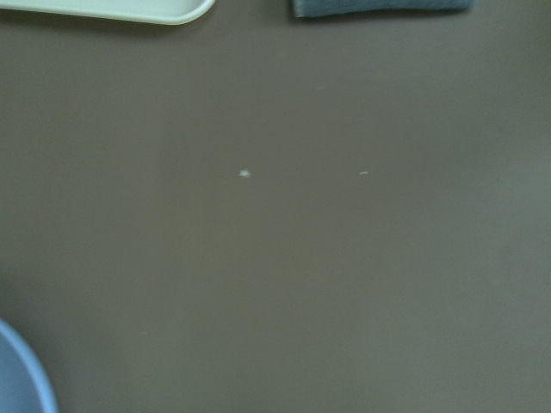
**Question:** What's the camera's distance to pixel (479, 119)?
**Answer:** 26.5 centimetres

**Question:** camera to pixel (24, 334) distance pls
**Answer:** 30.4 centimetres

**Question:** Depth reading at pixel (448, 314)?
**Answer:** 26.4 centimetres

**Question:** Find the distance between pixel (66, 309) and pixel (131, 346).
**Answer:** 5.8 centimetres

